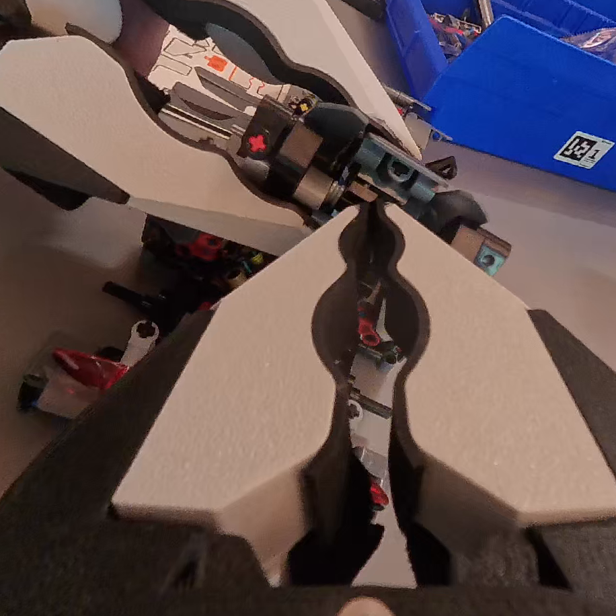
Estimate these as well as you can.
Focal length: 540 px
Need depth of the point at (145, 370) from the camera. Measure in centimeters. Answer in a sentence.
Seen from the camera, the point at (145, 370) lies at a depth of 8.7 cm.

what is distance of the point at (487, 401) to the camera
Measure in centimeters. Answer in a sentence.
The point at (487, 401) has a depth from the camera of 7.6 cm.

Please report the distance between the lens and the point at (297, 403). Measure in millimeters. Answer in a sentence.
The z-distance from the camera to the point at (297, 403) is 79 mm.

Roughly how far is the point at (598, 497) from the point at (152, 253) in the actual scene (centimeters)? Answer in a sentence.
The segment joining the point at (598, 497) and the point at (152, 253) has a length of 20.9 cm.

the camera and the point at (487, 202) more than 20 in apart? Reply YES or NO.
NO.

